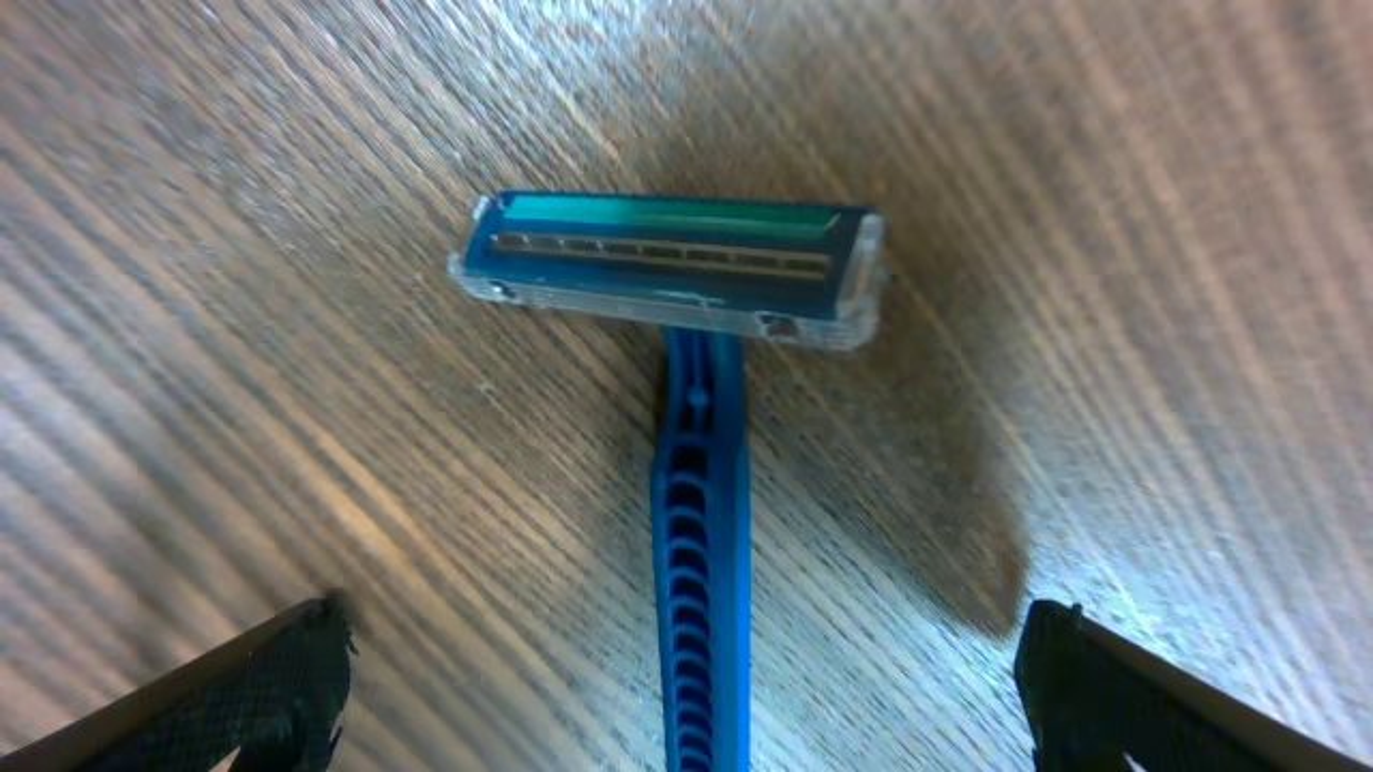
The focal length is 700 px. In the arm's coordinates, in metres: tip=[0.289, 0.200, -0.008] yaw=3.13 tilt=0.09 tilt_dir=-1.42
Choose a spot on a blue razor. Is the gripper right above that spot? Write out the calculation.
Blue razor: pixel (717, 269)
Going straight down, the gripper lands at: (680, 634)
Error right in the image ≈ 0.003 m
Error up in the image ≈ 0.053 m
Image right, in the arm's axes = (cos(yaw), sin(yaw)) = (cos(3.13), sin(3.13)) = (-1.000, 0.012)
Image up, in the arm's axes = (-sin(yaw), cos(yaw)) = (-0.012, -1.000)
Move = error right × image right + error up × image up = 0.003 × (-1.000, 0.012) + 0.053 × (-0.012, -1.000) = (-0.004, -0.053) m
New position = tip + move = (0.289, 0.200) + (-0.004, -0.053) = (0.285, 0.147) m
Distance to move = √((-0.004)² + (-0.053)²) = 0.053 m
Lined up (within 0.02 m)? 0.053 ≥ 0.02, so no
